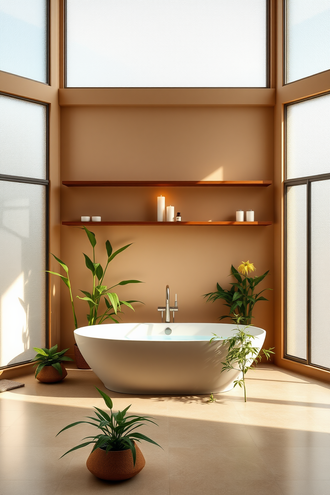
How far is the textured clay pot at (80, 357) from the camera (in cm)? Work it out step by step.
Edge pixels: (74, 344), (89, 369)
Real size ≈ 29.4 cm
Apparent size = √((89 - 74)² + (369 - 344)²) = 29 px
Focal length ≈ 410 px
Distance from the camera = focal length × real size / apparent size = 410 × 29.4 / 29 = 415.7 cm
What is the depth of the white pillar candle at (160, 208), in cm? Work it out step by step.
Edge pixels: (161, 196), (161, 221)
Real size ≈ 25.8 cm
Apparent size = 221 - 196 = 25 px
Distance from the camera = focal length × real size / apparent size = 410 × 25.8 / 25 = 423.1 cm
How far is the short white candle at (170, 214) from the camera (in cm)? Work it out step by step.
Edge pixels: (170, 205), (170, 221)
Real size ≈ 16.3 cm
Apparent size = 221 - 205 = 16 px
Distance from the camera = focal length × real size / apparent size = 410 × 16.3 / 16 = 417.7 cm
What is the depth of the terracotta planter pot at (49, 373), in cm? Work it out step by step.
Edge pixels: (36, 377), (66, 371)
Real size ≈ 28.2 cm
Apparent size = √((66 - 36)² + (377 - 371)²) = 31 px
Distance from the camera = focal length × real size / apparent size = 410 × 28.2 / 31 = 373.0 cm
